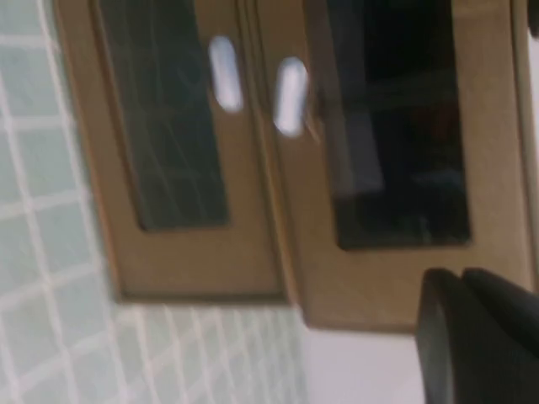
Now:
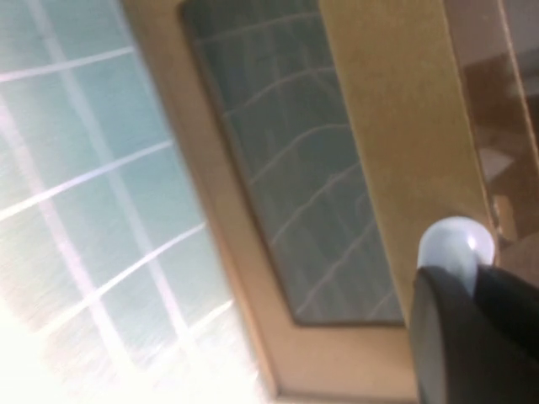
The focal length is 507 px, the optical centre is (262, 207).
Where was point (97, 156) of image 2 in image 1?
out of view
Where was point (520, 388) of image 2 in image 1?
on the gripper
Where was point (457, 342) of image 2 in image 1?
on the gripper
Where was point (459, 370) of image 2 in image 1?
on the gripper
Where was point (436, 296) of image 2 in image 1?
on the gripper
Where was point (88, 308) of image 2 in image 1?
out of view
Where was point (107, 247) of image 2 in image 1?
out of view
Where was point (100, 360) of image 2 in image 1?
out of view
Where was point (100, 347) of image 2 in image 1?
out of view
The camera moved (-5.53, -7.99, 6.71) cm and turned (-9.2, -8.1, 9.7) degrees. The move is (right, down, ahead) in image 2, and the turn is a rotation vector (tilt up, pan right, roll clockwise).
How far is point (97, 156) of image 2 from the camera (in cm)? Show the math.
Match in image 1: out of view, so can't triangulate
Estimated depth ≈ 21.9 cm
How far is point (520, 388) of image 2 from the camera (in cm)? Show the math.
Match in image 1: it moves with the camera, so can't triangulate
Estimated depth ≈ 6.2 cm
